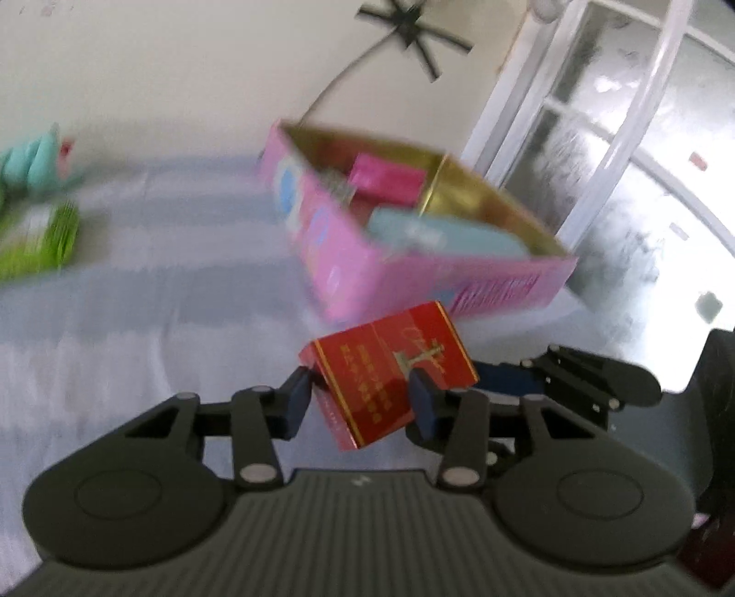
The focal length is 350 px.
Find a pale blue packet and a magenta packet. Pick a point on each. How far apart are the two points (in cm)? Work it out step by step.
Pale blue packet: at (440, 234), depth: about 33.2 cm
Magenta packet: at (386, 179), depth: about 42.9 cm
Offset in the image plane: about 10.2 cm
Depth offset = 42.9 - 33.2 = 9.7 cm
Total distance = sqrt(offset in the image plane^2 + depth offset^2) = sqrt(10.2^2 + 9.7^2) = 14.1 cm
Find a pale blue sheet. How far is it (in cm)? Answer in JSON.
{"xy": [161, 299], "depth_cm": 20.6}
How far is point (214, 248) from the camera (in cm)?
26.4
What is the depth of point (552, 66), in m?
0.491
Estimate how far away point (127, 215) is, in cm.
25.8
